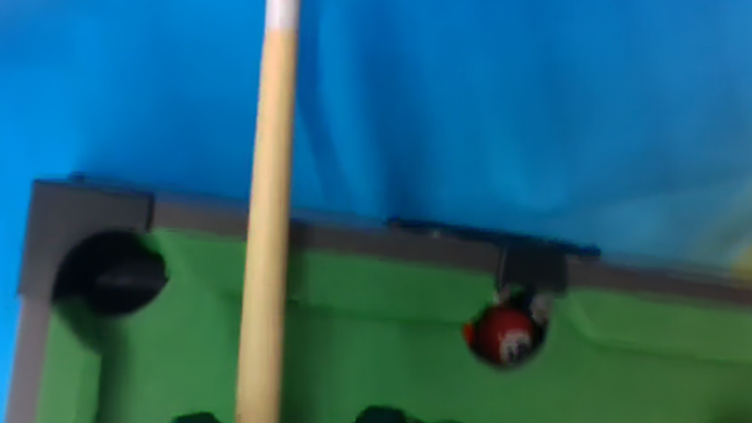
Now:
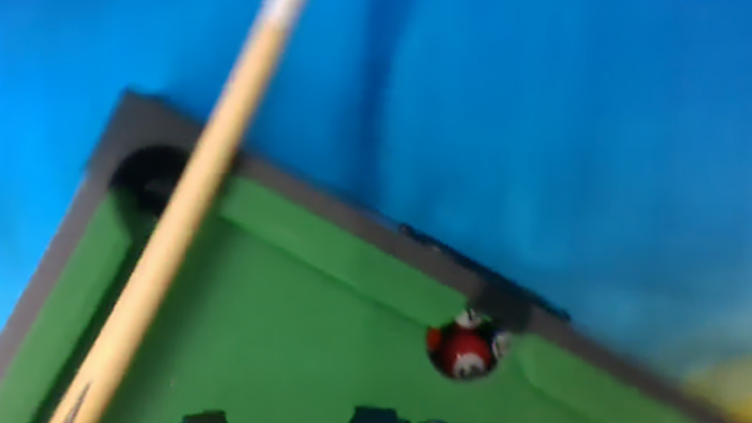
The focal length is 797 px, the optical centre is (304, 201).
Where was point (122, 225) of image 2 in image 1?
[86, 338]
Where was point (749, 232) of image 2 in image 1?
[740, 94]
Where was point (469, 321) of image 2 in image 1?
[500, 297]
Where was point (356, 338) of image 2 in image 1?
[389, 362]
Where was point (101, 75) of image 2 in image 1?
[4, 179]
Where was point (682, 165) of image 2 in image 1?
[648, 50]
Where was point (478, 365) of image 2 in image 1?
[525, 341]
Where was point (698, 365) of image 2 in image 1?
[739, 249]
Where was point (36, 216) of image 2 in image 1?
out of view
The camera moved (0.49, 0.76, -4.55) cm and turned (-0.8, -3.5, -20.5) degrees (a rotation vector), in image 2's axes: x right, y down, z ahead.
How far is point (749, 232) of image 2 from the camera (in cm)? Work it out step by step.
Match in image 1: (740, 94)
Lens distortion: small
With the camera's turn undone = (740, 94) rotated by (0.8, 3.5, 20.5) degrees = (817, 253)
Disparity in x = 817 − 749 = 68 px
Pixels from centre = 817 − 304 = 513 px
Depth = (focal length × move right − pixels from centre × move ahead) ÷ disparity = (797 × 0.49 − 513 × (-4.55)) ÷ 68 = (390.53 − (-2334.15)) ÷ 68 = 2724.68 ÷ 68 = 40.1 cm
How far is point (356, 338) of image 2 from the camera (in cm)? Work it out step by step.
Match in image 1: (389, 362)
Lens distortion: small
With the camera's turn undone = (389, 362) rotated by (0.8, 3.5, 20.5) degrees = (377, 380)
Disparity in y = 380 − 338 = 42 px
Pixels from centre = 380 − 201 = 179 px
Depth = (focal length × move down − pixels from centre × move ahead) ÷ disparity = (797 × 0.76 − 179 × (-4.55)) ÷ 42 = (605.72 − (-814.45)) ÷ 42 = 1420.17 ÷ 42 = 33.8 cm
